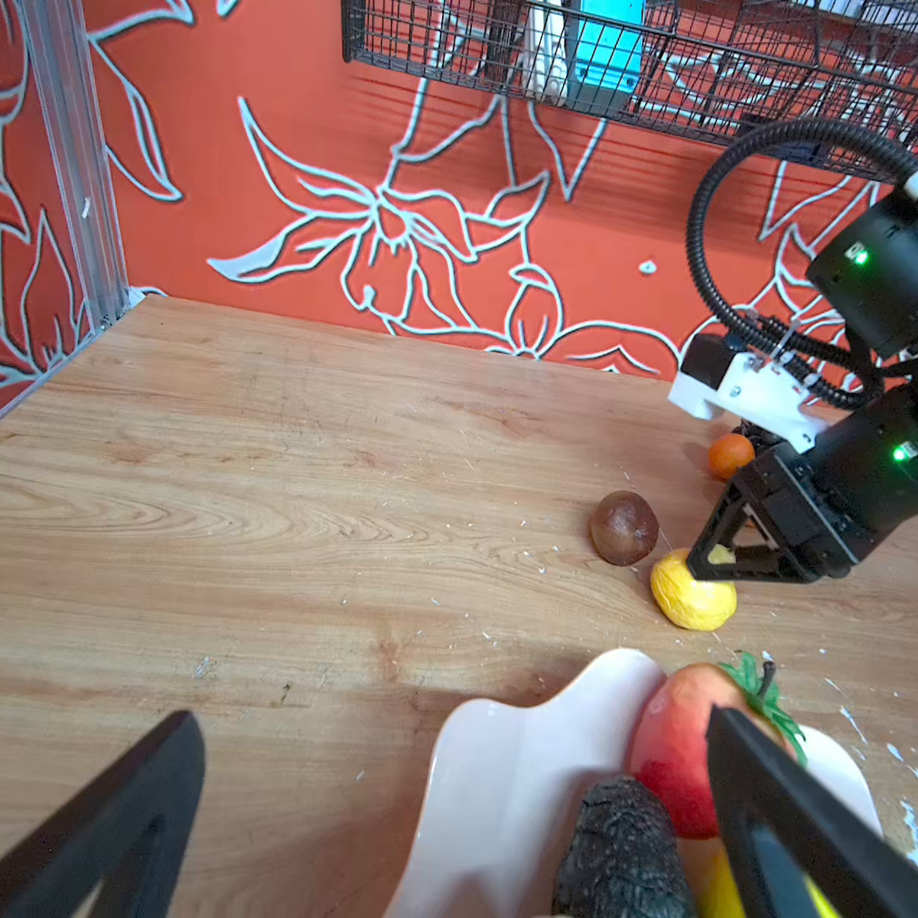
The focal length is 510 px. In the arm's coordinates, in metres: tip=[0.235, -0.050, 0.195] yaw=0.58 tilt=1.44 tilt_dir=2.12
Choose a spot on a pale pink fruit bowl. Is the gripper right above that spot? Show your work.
Pale pink fruit bowl: pixel (499, 763)
Going straight down, the gripper lands: below the picture
Offset right in the picture: about 0.051 m
Offset up in the picture: about 0.065 m
Picture right, in the arm's axes = (cos(yaw), sin(yaw)) = (cos(0.58), sin(0.58)) = (0.836, 0.548)
Picture up, in the arm's axes = (-sin(yaw), cos(yaw)) = (-0.548, 0.836)
Move = offset right * picture right + offset up * picture up = 0.051 * (0.836, 0.548) + 0.065 * (-0.548, 0.836) = (0.007, 0.082) m
New position = tip + move = (0.235, -0.050) + (0.007, 0.082) = (0.242, 0.032) m
Length of the move = sqrt(0.007^2 + 0.082^2) = 0.082 m
Lined up (within 0.02 m)? 0.082 >= 0.02, so no
